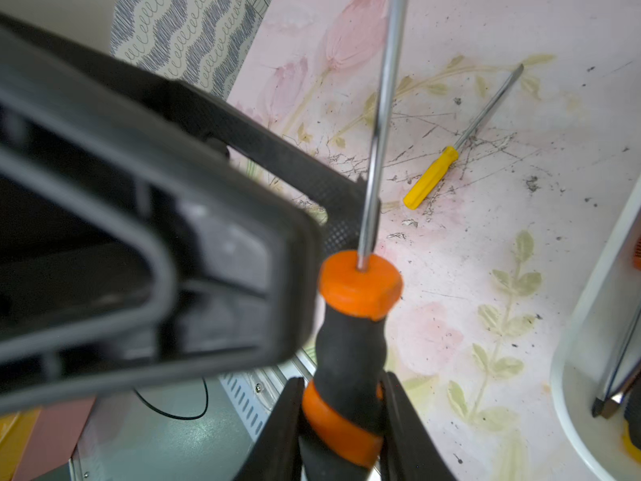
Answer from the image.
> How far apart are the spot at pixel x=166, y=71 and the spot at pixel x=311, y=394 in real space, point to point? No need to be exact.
Around 0.60 m.
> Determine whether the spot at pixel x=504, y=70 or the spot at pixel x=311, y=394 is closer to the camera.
The spot at pixel x=311, y=394.
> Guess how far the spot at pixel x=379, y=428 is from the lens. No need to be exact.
Around 0.07 m.
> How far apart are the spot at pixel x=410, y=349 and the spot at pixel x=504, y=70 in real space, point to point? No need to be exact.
Around 0.27 m.
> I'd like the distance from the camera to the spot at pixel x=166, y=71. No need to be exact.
Around 0.50 m.
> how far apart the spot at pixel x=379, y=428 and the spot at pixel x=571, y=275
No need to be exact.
Around 0.23 m.
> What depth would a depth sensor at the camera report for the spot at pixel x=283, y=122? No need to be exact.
Around 0.43 m.
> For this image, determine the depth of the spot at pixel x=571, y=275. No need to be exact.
Around 0.20 m.
